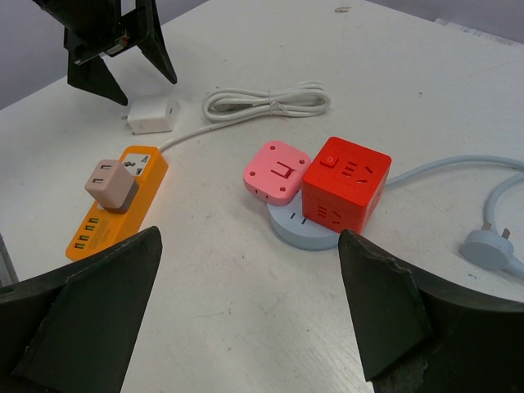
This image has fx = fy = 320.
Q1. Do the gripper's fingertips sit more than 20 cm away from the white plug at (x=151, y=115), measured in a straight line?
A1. yes

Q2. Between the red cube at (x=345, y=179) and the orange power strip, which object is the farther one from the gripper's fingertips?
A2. the orange power strip

